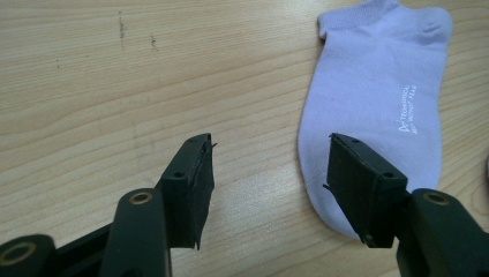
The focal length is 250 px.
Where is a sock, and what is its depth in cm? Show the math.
Position in the image: (373, 100)
Opposite edges: (304, 113), (439, 123)
Size in pixels = sqrt((439 - 304)^2 + (123 - 113)^2) = 135 px
Actual size: about 8.4 cm
Distance from the camera = focal length * actual size / size in pixels = 250 * 8.4 / 135 = 15.6 cm
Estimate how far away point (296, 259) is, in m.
0.121
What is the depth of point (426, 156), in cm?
14.0
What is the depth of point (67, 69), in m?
0.164
